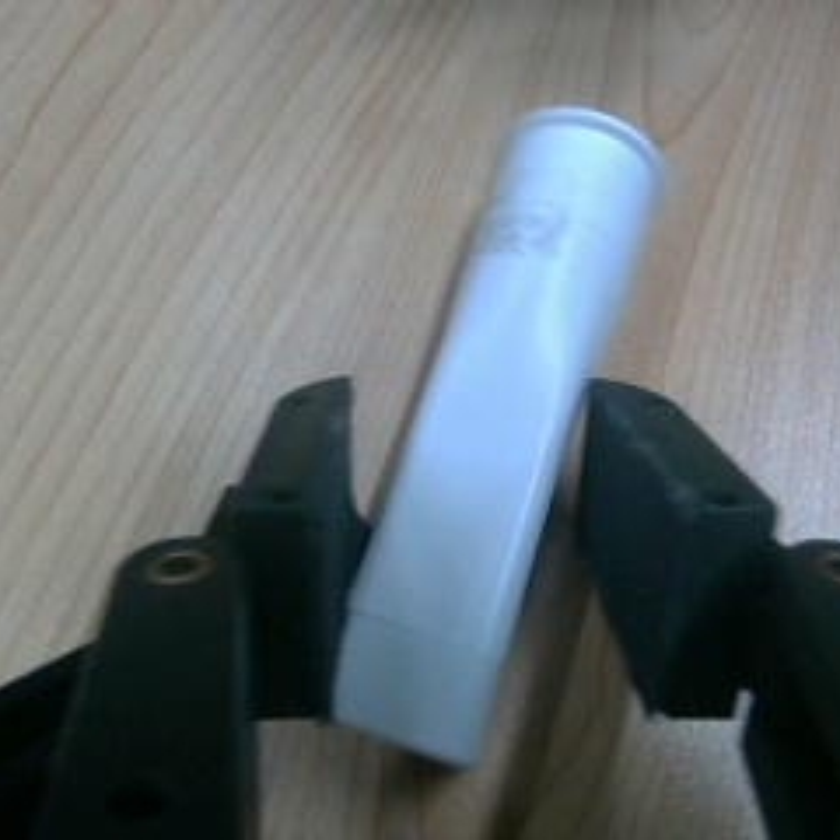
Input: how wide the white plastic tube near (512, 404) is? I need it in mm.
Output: 19 millimeters
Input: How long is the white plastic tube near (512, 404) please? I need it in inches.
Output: 3.6 inches
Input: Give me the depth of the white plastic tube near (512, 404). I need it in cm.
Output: 9.2 centimeters
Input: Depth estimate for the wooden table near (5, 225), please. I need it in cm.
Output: 14.9 centimeters
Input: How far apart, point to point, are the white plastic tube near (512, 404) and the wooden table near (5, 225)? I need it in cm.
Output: 11.4 centimeters
